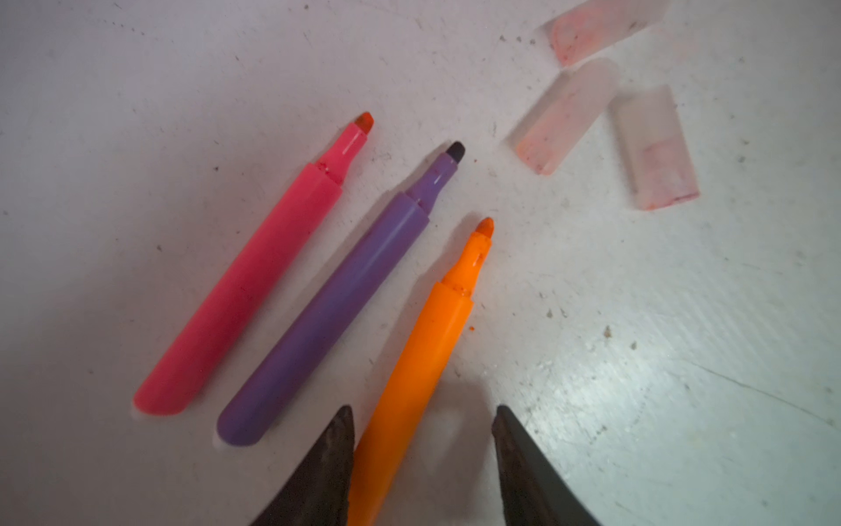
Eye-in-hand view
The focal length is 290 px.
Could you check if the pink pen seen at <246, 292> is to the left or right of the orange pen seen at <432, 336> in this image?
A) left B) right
A
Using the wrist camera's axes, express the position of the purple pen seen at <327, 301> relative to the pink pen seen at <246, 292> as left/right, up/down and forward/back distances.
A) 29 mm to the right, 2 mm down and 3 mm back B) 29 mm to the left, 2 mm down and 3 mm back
A
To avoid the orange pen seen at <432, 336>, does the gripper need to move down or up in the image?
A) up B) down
B
